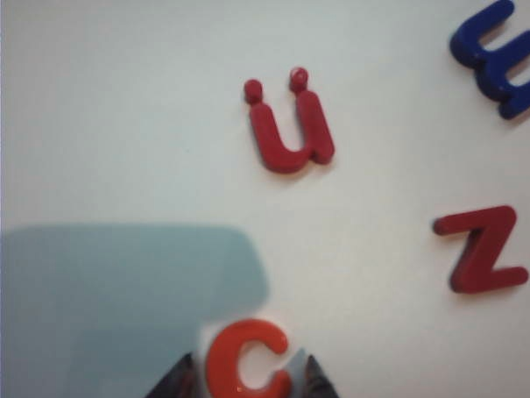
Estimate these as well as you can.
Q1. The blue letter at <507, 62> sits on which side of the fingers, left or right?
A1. right

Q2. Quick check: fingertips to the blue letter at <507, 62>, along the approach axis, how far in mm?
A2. 64

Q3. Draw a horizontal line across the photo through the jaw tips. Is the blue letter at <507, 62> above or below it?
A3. above

